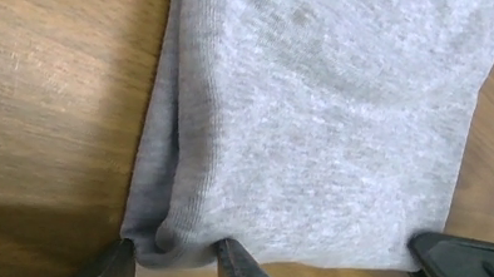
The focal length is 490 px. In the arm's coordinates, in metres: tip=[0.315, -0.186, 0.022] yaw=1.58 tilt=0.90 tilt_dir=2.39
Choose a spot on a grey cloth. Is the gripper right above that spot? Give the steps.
Grey cloth: pixel (337, 19)
Going straight down, the gripper lands at: (173, 248)
Error right in the image ≈ 0.067 m
Error up in the image ≈ 0.068 m
Image right, in the arm's axes = (cos(yaw), sin(yaw)) = (cos(1.58), sin(1.58)) = (-0.009, 1.000)
Image up, in the arm's axes = (-sin(yaw), cos(yaw)) = (-1.000, -0.009)
Move = error right × image right + error up × image up = 0.067 × (-0.009, 1.000) + 0.068 × (-1.000, -0.009) = (-0.069, 0.066) m
Target = tip + move = (0.315, -0.186) + (-0.069, 0.066) = (0.246, -0.120) m
Length of the move = √((-0.069)² + 0.066²) = 0.095 m
Lined up (within 0.02 m)? 0.095 ≥ 0.02, so no
